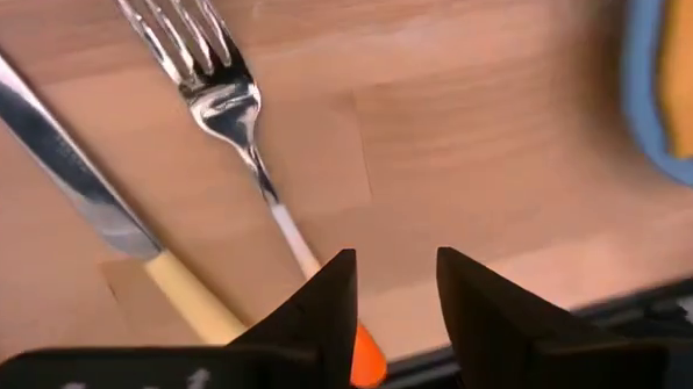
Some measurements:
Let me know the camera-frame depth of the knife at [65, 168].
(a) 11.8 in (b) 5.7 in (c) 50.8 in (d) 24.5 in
(b)
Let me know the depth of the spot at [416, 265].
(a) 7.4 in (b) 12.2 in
(a)
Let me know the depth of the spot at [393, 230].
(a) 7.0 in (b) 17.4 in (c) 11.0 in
(a)
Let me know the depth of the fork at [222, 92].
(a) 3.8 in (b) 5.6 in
(b)
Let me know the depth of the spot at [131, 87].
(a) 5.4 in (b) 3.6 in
(a)
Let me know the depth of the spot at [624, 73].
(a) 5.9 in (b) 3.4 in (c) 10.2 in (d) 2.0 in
(a)
